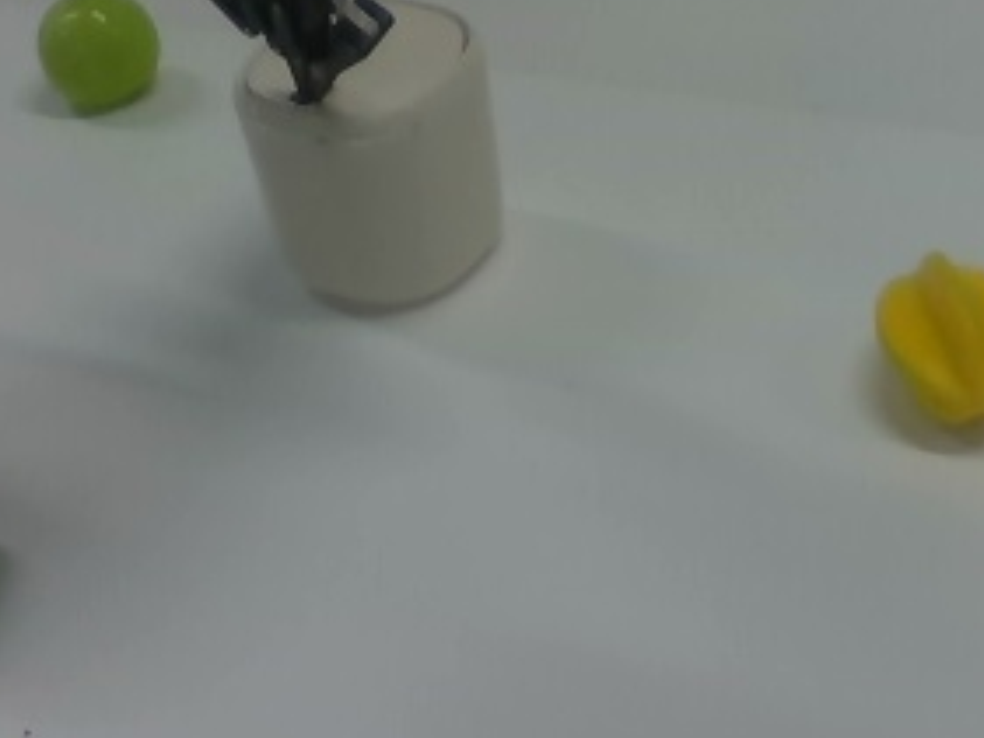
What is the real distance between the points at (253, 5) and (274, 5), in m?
0.027
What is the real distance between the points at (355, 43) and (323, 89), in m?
0.090
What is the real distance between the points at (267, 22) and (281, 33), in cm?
1.6
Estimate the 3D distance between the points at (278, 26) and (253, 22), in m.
0.021
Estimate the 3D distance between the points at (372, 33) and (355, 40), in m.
0.010
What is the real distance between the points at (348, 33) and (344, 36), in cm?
0.3
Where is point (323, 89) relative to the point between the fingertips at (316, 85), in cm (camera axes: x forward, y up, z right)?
-1.9, -0.3, 0.6
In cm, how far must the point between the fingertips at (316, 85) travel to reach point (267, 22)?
7.2
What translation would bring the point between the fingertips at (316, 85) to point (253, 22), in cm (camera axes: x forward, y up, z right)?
-6.4, 3.0, -2.7
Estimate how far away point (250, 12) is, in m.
1.106
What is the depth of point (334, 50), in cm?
109.5
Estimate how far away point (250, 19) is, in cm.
111.4
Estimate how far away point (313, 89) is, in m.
1.163
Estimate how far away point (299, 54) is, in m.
1.126
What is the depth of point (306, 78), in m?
1.152
